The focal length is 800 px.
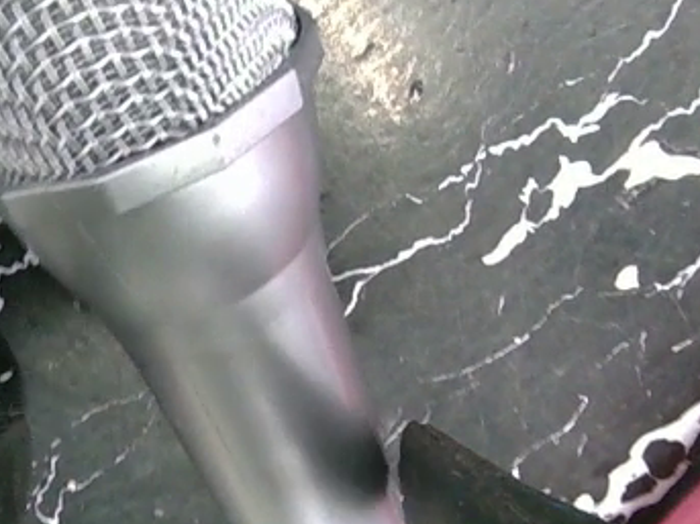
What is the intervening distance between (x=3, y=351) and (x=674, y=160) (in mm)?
137

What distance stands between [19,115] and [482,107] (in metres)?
0.09

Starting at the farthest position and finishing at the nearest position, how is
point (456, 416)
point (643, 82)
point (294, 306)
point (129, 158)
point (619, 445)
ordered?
point (619, 445) → point (456, 416) → point (643, 82) → point (294, 306) → point (129, 158)

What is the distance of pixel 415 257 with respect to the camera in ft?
0.53

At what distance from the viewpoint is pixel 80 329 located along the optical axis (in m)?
0.14

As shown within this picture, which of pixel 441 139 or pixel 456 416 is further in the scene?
pixel 456 416

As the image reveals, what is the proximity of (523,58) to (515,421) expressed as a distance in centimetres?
8.5

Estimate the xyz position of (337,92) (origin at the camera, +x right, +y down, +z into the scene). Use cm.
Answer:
(-0.3, -2.9, 14.2)

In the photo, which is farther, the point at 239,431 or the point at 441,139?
the point at 441,139

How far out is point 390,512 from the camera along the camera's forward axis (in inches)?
5.91

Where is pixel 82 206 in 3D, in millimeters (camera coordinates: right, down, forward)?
(-30, -6, 86)

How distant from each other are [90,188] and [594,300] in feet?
0.42

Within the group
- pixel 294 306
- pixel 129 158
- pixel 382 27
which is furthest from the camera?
pixel 382 27

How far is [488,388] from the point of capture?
186 mm

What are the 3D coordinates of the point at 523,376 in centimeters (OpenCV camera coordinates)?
(3.9, 2.6, 18.8)

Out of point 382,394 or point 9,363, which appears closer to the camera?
point 9,363

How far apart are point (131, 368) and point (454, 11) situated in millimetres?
86

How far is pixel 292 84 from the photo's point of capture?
91mm

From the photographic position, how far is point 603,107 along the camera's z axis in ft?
0.53

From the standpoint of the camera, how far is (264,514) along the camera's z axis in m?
0.13

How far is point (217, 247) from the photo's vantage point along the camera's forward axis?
9.5 cm

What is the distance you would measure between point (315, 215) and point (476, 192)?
0.06 meters

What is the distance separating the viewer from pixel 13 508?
0.433 feet
